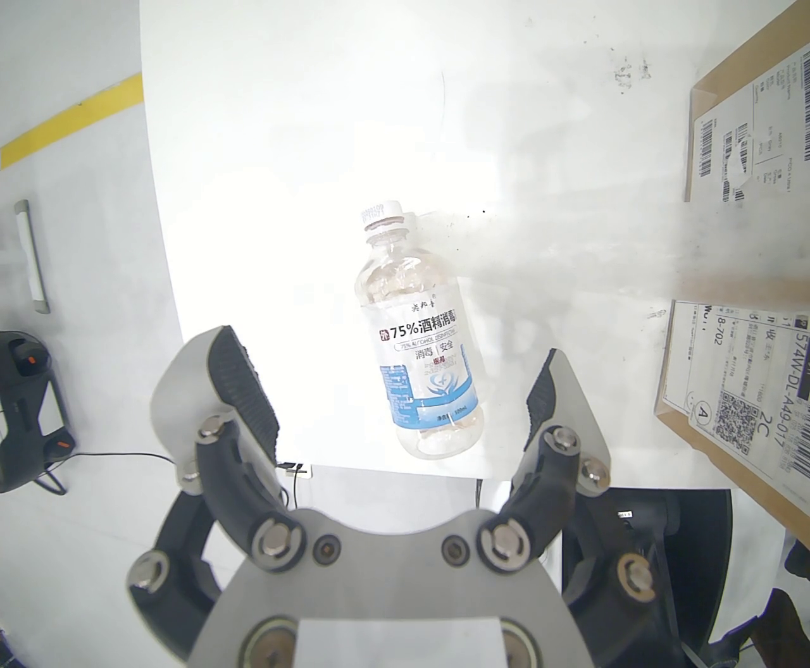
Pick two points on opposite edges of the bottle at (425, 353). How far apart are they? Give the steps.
Physical size ≈ 17.6 cm
Edges: (382, 203), (454, 454)
Apparent size = √((454 - 382)² + (454 - 203)²) = 261 px
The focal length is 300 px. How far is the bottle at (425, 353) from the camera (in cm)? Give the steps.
Depth = focal length × physical size / apparent size = 300 × 17.6 / 261 = 20.2 cm
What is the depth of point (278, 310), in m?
0.28
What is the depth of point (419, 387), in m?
0.20
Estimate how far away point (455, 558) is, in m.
0.06
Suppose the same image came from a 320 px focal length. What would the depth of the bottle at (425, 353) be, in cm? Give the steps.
Depth = focal length × physical size / apparent size = 320 × 17.6 / 261 = 21.6 cm
